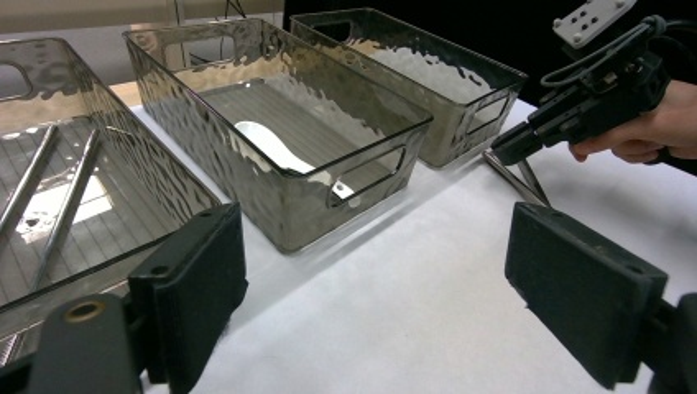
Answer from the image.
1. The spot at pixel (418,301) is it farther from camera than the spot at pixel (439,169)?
No.
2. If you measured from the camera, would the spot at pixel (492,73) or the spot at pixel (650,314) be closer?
The spot at pixel (650,314).
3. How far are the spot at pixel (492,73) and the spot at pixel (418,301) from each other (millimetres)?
320 millimetres.
